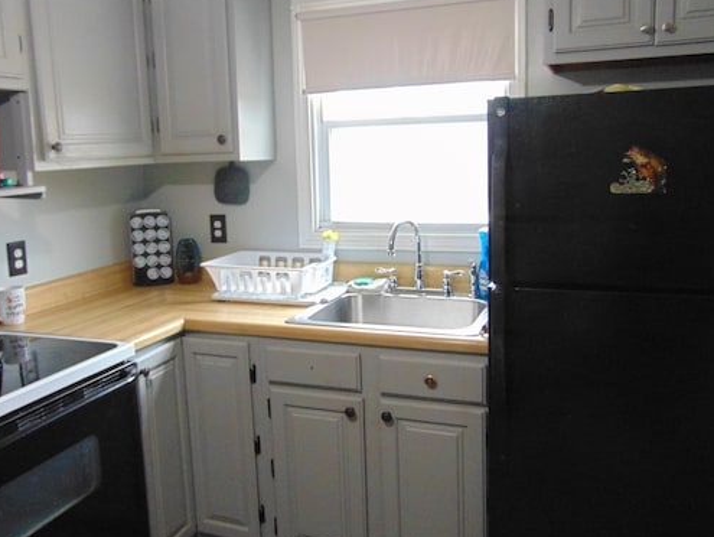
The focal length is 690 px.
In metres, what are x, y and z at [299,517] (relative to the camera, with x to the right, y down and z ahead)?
(-0.19, 0.82, 2.30)

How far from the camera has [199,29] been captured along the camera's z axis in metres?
2.52

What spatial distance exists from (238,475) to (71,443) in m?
0.71

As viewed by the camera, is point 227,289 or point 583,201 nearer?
point 583,201

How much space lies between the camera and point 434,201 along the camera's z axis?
2.67 m

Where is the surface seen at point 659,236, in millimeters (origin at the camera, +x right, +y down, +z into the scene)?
(716, -78, 1653)

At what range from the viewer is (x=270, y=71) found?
8.94 feet

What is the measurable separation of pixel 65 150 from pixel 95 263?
629 millimetres

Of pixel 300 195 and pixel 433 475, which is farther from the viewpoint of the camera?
pixel 300 195

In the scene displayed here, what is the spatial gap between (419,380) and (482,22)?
1278mm

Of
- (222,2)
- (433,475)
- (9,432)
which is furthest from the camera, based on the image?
(222,2)

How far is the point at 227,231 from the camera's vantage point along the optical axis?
9.60ft

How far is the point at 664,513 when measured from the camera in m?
1.77

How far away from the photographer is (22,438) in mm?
1610

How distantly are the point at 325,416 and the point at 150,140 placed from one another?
1.28m

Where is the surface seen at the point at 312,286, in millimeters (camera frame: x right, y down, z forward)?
(-166, 66, 2533)

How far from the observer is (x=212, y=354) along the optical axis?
2.28 m

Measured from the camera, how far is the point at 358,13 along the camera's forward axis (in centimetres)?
256

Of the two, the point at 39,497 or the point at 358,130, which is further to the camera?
the point at 358,130

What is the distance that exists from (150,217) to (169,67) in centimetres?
63

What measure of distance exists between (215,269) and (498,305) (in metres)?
1.17

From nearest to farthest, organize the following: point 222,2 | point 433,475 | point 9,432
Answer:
point 9,432
point 433,475
point 222,2

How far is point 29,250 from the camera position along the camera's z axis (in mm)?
2419
